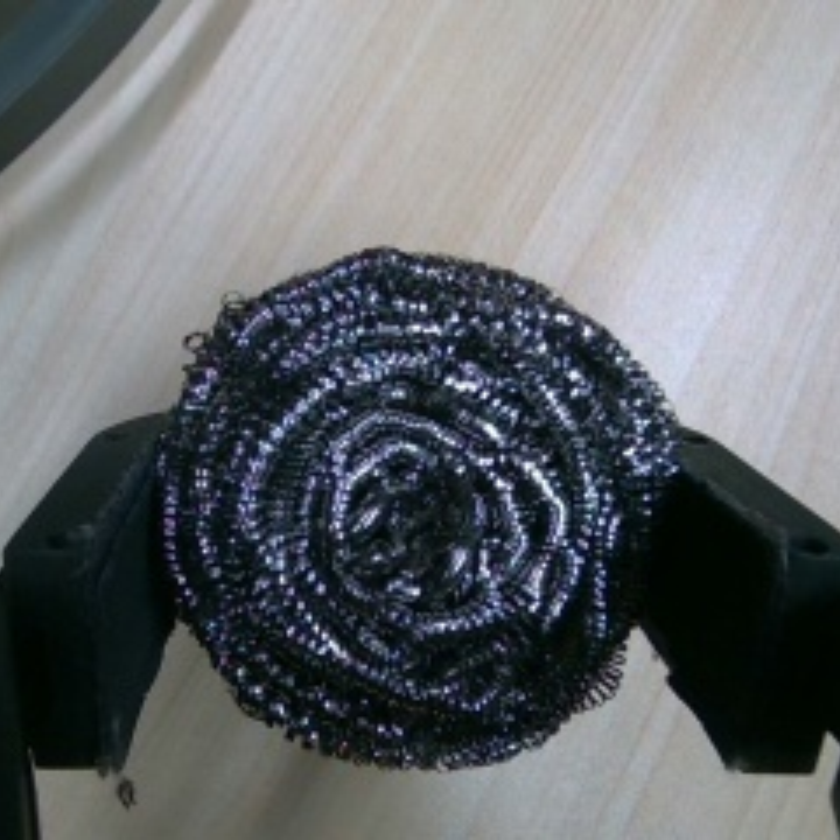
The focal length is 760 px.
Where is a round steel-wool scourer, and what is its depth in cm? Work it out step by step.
Position in the image: (425, 432)
Endpoints: (339, 752), (470, 262)
Span in the image = √((470 - 339)² + (752 - 262)²) = 507 px
Real span ≈ 5.4 cm
Depth = focal length · real span / span in the image = 760 · 5.4 / 507 = 8.1 cm
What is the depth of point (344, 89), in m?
0.152
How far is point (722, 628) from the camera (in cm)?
7.7
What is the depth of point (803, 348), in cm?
15.4
